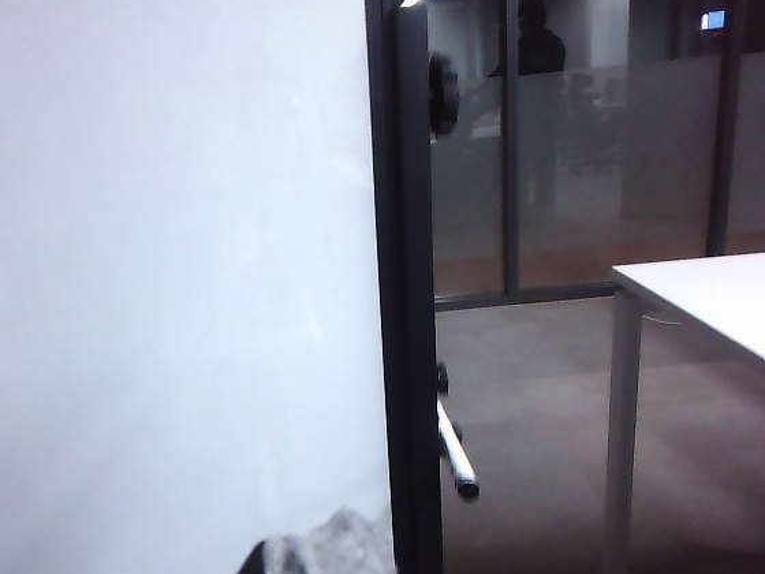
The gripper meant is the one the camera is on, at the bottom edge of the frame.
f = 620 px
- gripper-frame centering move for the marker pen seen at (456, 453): right 9 cm; down 25 cm
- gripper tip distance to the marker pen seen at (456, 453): 38 cm
